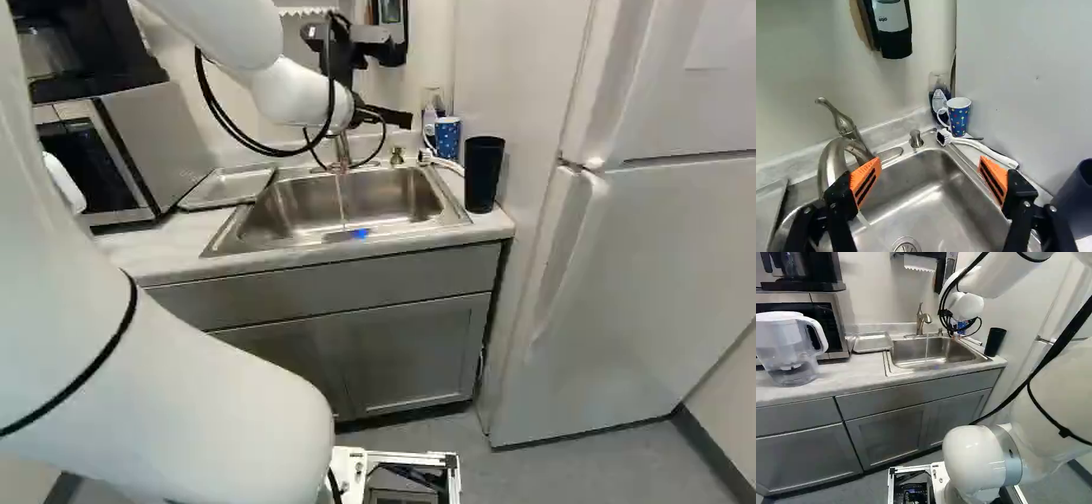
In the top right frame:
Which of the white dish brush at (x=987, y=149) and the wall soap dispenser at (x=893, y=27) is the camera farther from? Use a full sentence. Given the white dish brush at (x=987, y=149) and the wall soap dispenser at (x=893, y=27), the farther one from the lens is the white dish brush.
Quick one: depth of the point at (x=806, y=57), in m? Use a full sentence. The point at (x=806, y=57) lies at roughly 0.322 m from the camera.
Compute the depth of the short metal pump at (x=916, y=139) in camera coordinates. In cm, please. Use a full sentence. The z-distance from the camera to the short metal pump at (x=916, y=139) is 48.6 cm.
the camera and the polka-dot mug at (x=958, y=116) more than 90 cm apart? no
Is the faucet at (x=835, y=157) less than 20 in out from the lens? yes
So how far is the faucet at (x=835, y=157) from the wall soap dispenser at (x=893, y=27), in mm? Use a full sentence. Measured point to point, the faucet at (x=835, y=157) and the wall soap dispenser at (x=893, y=27) are 320 mm apart.
